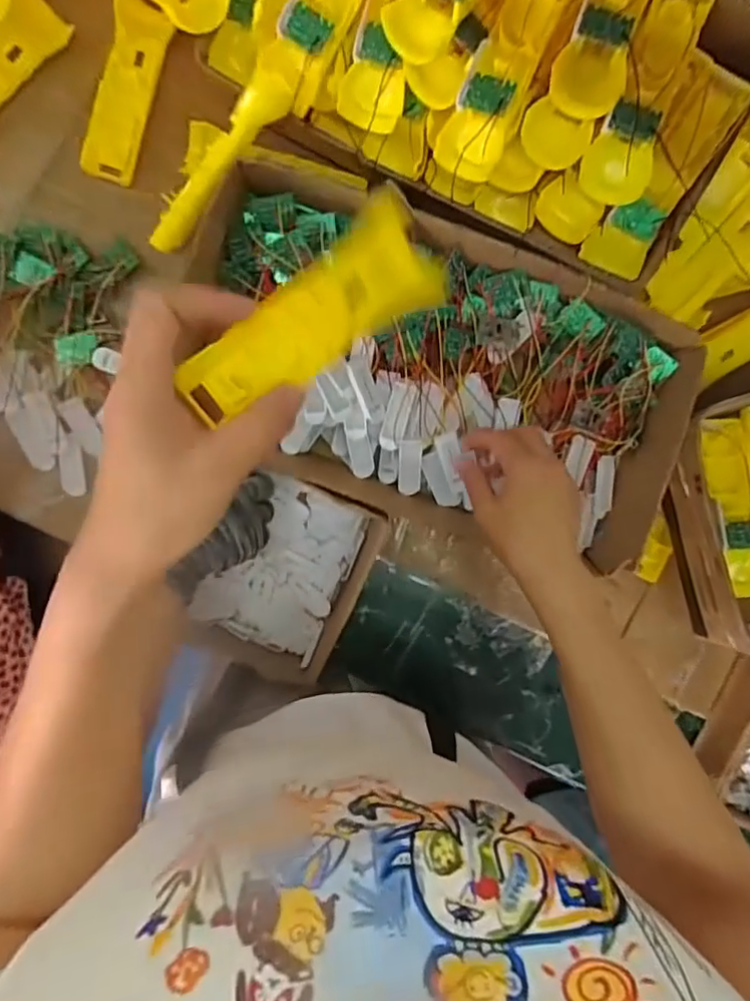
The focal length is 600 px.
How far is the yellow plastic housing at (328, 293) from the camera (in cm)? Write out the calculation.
Edge pixels: (193, 412), (410, 218)
True size: about 15.7 cm
Size in the image = sqrt((410 - 193)^2 + (412 - 218)^2) = 291 px
Distance from the camera = focal length * true size / size in the image = 600 * 15.7 / 291 = 32.4 cm
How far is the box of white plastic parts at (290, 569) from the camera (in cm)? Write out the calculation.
Edge pixels: (331, 490), (247, 665)
True size: about 17.7 cm
Size in the image = sqrt((331 - 247)^2 + (665 - 490)^2) = 194 px
Distance from the camera = focal length * true size / size in the image = 600 * 17.7 / 194 = 54.7 cm
